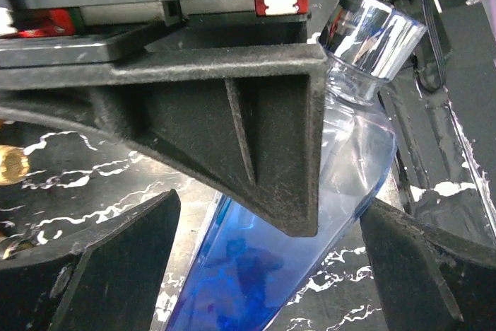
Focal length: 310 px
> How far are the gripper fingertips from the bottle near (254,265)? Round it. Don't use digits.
three centimetres
